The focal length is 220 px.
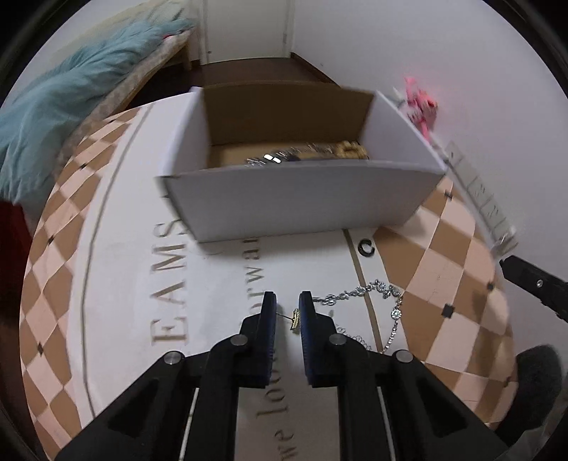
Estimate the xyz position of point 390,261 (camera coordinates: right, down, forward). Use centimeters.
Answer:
(8.4, 1.6, 16.1)

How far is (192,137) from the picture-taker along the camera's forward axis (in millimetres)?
139

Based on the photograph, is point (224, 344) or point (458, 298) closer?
point (224, 344)

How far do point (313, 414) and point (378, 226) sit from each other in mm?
155

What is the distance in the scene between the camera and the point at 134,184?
0.179 m

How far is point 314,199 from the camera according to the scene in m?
0.129

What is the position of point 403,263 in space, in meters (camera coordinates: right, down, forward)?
(0.097, 0.018, 0.161)

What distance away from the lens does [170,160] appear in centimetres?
9.8

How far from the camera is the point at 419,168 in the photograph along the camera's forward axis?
0.114 metres

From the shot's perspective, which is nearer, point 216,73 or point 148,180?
point 148,180

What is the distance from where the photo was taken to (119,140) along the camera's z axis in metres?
0.216

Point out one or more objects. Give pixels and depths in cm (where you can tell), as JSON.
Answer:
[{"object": "silver rhinestone necklace", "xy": [378, 286]}, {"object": "small gold earring", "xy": [295, 318]}, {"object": "black C-shaped ring", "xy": [366, 246]}, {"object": "printed mat", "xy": [124, 284], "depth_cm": 13.2}, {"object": "open white cardboard box", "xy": [305, 199], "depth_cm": 12.7}]

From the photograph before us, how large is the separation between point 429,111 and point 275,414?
928mm

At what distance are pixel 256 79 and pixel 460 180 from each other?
1.528 m

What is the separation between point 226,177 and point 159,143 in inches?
7.38

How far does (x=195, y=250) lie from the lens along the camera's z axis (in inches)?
5.97

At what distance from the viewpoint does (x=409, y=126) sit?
143 millimetres

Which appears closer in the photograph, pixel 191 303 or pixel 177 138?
pixel 177 138
